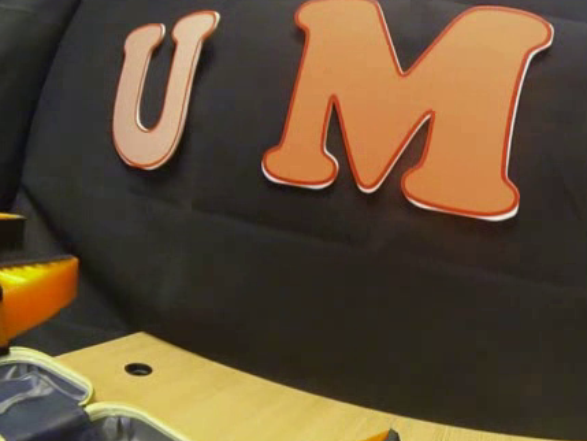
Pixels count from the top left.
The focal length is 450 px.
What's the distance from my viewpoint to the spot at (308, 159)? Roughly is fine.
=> Close to 59 centimeters.
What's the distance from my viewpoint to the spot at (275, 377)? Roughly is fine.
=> Close to 69 centimeters.
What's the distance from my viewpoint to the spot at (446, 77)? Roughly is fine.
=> Close to 49 centimeters.
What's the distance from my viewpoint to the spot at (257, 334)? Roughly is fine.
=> Close to 69 centimeters.
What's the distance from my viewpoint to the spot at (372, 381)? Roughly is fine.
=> Close to 61 centimeters.
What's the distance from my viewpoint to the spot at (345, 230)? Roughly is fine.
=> Close to 58 centimeters.
